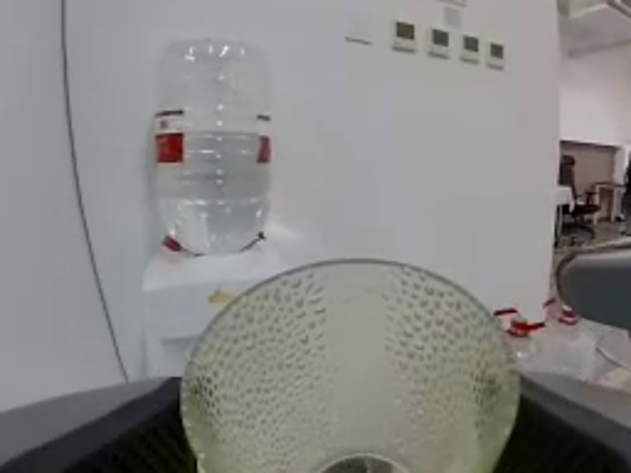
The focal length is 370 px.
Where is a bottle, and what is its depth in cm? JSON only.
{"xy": [210, 124], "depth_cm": 69.1}
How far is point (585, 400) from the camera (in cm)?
6.9
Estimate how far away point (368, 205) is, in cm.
112.5
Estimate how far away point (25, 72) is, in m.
0.69
